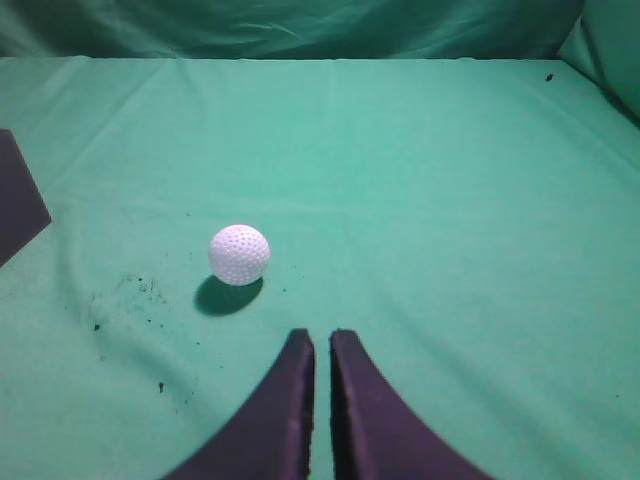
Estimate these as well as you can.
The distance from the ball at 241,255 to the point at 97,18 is 564 mm.
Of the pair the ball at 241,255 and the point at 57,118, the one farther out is the point at 57,118.
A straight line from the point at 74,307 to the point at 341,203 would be 205 mm long.
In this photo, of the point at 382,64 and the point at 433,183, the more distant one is the point at 382,64.
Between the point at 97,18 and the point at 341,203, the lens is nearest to the point at 341,203.
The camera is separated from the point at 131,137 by 505 mm.
